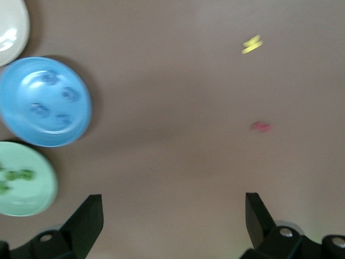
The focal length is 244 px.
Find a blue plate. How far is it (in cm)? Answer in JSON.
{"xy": [25, 83], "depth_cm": 52.4}
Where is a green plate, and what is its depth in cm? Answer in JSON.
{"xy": [31, 198], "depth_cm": 59.2}
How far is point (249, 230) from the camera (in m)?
0.137
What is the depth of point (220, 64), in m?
0.510
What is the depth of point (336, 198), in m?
0.593
